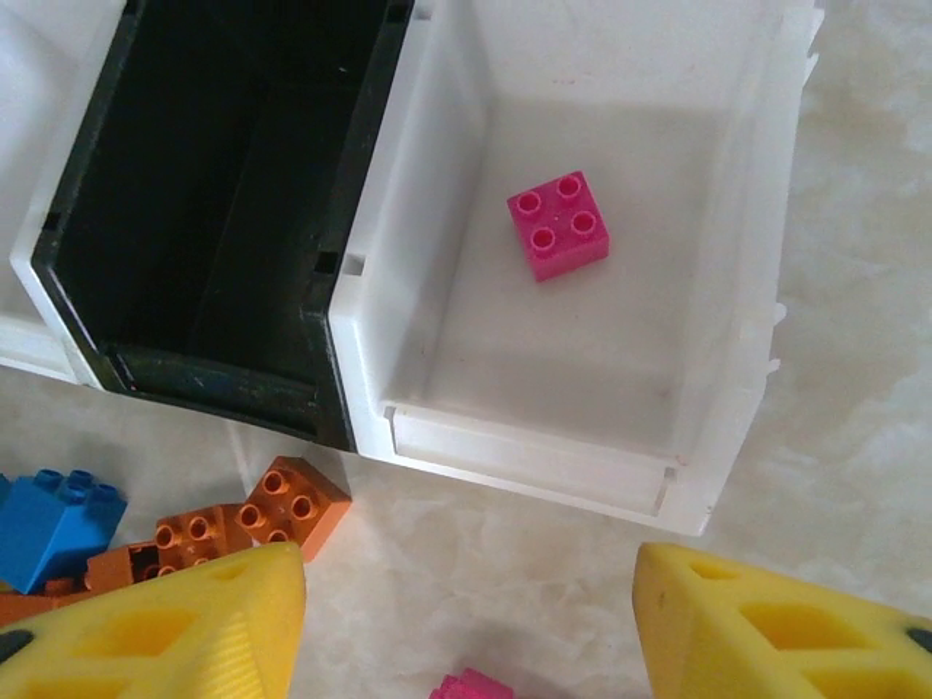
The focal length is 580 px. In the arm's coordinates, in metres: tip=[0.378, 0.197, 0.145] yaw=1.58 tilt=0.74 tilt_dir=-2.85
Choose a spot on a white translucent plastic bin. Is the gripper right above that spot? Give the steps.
White translucent plastic bin: pixel (600, 386)
Going straight down, the gripper lands at: (554, 532)
Error right in the image ≈ 0.021 m
Error up in the image ≈ 0.056 m
Image right, in the arm's axes = (cos(yaw), sin(yaw)) = (cos(1.58), sin(1.58)) = (-0.009, 1.000)
Image up, in the arm's axes = (-sin(yaw), cos(yaw)) = (-1.000, -0.009)
Move = error right × image right + error up × image up = 0.021 × (-0.009, 1.000) + 0.056 × (-1.000, -0.009) = (-0.056, 0.020) m
Goal = tip + move = (0.378, 0.197) + (-0.056, 0.020) = (0.322, 0.217) m
Length of the move = √((-0.056)² + 0.020²) = 0.059 m
Lined up (within 0.02 m)? 0.059 ≥ 0.02, so no
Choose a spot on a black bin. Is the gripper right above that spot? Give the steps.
Black bin: pixel (192, 241)
Going straight down, the gripper lands at: (554, 532)
Error right in the image ≈ -0.156 m
Error up in the image ≈ 0.128 m
Image right, in the arm's axes = (cos(yaw), sin(yaw)) = (cos(1.58), sin(1.58)) = (-0.009, 1.000)
Image up, in the arm's axes = (-sin(yaw), cos(yaw)) = (-1.000, -0.009)
Move = error right × image right + error up × image up = -0.156 × (-0.009, 1.000) + 0.128 × (-1.000, -0.009) = (-0.127, -0.157) m
Goal = tip + move = (0.378, 0.197) + (-0.127, -0.157) = (0.251, 0.040) m
Length of the move = √((-0.127)² + (-0.157)²) = 0.202 m
Lined up (within 0.02 m)? 0.202 ≥ 0.02, so no
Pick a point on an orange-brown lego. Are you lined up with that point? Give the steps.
Orange-brown lego: pixel (296, 506)
Going straight down, the gripper lands at: (554, 532)
Error right in the image ≈ -0.096 m
Error up in the image ≈ 0.010 m
Image right, in the arm's axes = (cos(yaw), sin(yaw)) = (cos(1.58), sin(1.58)) = (-0.009, 1.000)
Image up, in the arm's axes = (-sin(yaw), cos(yaw)) = (-1.000, -0.009)
Move = error right × image right + error up × image up = -0.096 × (-0.009, 1.000) + 0.010 × (-1.000, -0.009) = (-0.009, -0.096) m
Goal = tip + move = (0.378, 0.197) + (-0.009, -0.096) = (0.369, 0.101) m
Length of the move = √((-0.009)² + (-0.096)²) = 0.096 m
Lined up (within 0.02 m)? 0.096 ≥ 0.02, so no
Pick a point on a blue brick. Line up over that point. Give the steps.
Blue brick: pixel (60, 520)
Going straight down, the gripper lands at: (554, 532)
Error right in the image ≈ -0.198 m
Error up in the image ≈ 0.005 m
Image right, in the arm's axes = (cos(yaw), sin(yaw)) = (cos(1.58), sin(1.58)) = (-0.009, 1.000)
Image up, in the arm's axes = (-sin(yaw), cos(yaw)) = (-1.000, -0.009)
Move = error right × image right + error up × image up = -0.198 × (-0.009, 1.000) + 0.005 × (-1.000, -0.009) = (-0.003, -0.198) m
Goal = tip + move = (0.378, 0.197) + (-0.003, -0.198) = (0.375, -0.001) m
Length of the move = √((-0.003)² + (-0.198)²) = 0.198 m
Already lined up (within 0.02 m)? 0.198 ≥ 0.02, so no
